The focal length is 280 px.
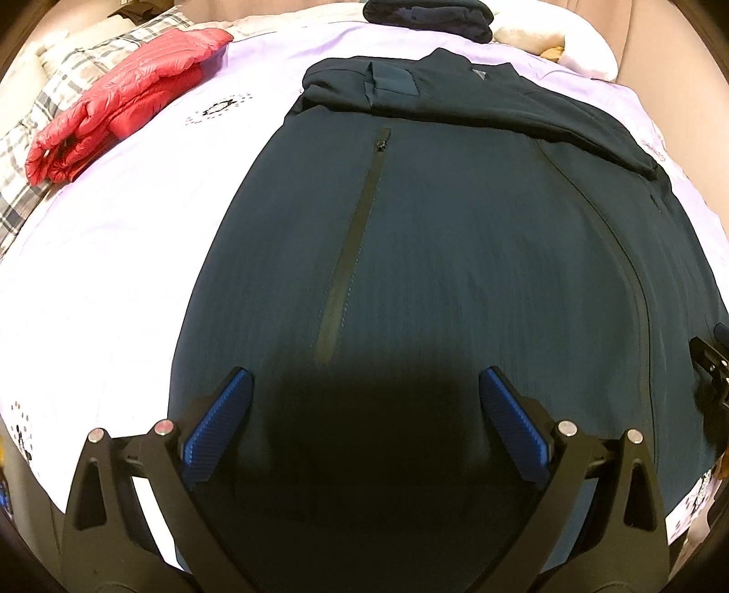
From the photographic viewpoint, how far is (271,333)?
11.3 centimetres

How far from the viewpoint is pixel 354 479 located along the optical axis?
84 mm

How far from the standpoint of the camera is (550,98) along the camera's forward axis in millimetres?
263

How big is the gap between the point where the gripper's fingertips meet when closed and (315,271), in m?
0.050

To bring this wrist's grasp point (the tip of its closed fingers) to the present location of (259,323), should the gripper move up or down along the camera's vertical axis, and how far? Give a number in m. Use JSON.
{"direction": "up", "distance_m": 0.020}

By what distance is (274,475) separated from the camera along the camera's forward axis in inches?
3.28

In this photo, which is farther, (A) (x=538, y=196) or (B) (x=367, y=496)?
(A) (x=538, y=196)

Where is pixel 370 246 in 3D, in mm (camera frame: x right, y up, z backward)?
(3, 22, -139)

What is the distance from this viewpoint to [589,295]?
0.118m

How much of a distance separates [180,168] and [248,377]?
0.243 m

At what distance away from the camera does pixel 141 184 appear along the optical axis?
21.2 cm

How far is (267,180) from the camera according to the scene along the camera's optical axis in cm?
16.8

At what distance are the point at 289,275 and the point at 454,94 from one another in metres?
0.273

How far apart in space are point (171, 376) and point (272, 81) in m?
0.476

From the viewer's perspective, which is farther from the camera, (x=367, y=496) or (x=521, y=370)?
(x=521, y=370)

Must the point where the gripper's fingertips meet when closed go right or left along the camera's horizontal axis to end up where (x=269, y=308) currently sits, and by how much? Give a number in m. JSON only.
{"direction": "left", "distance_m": 0.042}

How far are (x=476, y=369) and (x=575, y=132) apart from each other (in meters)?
0.310

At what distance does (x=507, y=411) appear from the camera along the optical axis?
3.17 inches

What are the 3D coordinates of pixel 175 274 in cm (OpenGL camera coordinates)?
(-11.5, 1.0, -14.2)

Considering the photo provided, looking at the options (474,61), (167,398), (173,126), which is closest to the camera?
(167,398)

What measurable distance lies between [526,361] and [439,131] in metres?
0.206

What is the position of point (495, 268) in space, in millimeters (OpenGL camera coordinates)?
(66, 11, -131)

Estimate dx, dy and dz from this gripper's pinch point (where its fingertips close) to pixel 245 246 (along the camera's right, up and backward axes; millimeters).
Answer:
(-62, 58, -6)

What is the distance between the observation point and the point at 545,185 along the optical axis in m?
0.174

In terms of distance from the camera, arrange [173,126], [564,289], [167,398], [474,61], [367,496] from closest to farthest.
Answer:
[367,496]
[167,398]
[564,289]
[173,126]
[474,61]

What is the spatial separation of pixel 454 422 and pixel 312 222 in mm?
120

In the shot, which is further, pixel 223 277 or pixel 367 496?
pixel 223 277
